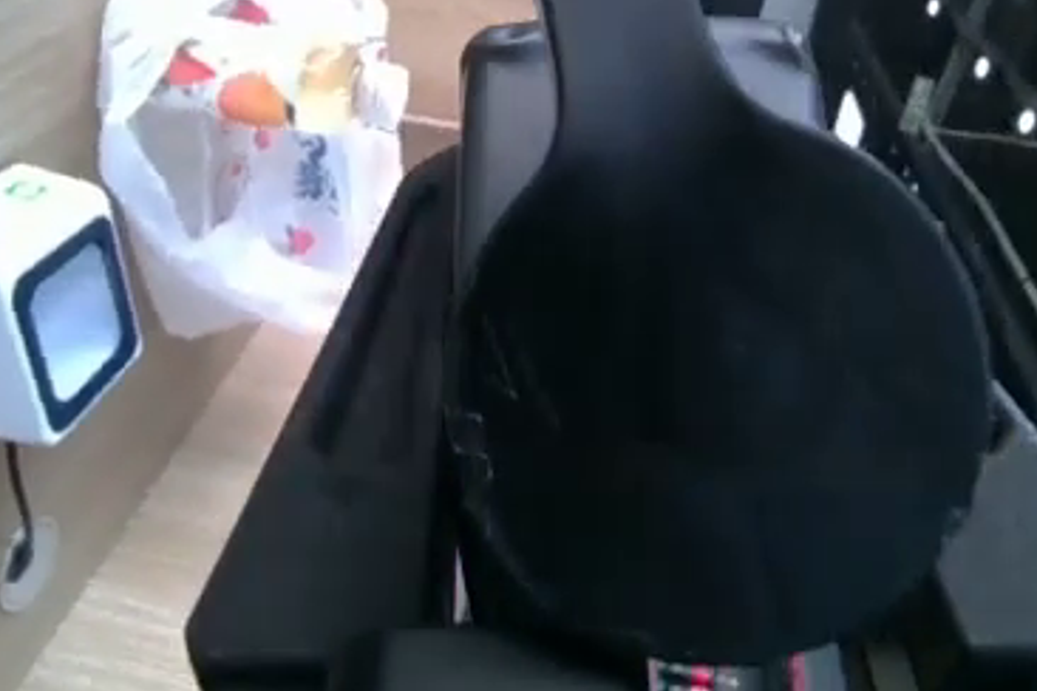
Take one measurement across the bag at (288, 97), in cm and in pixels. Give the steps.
True size ≈ 17.5 cm
Edges: (100, 97), (403, 97)
Size in the image = 403 − 100 = 303 px
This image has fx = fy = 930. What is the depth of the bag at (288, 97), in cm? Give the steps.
Depth = focal length × true size ÷ size in the image = 930 × 17.5 ÷ 303 = 53.7 cm
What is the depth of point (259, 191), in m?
0.74
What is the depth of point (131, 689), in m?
0.58
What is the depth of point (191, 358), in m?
0.76
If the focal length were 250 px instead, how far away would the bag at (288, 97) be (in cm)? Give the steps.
Depth = focal length × true size ÷ size in the image = 250 × 17.5 ÷ 303 = 14.4 cm
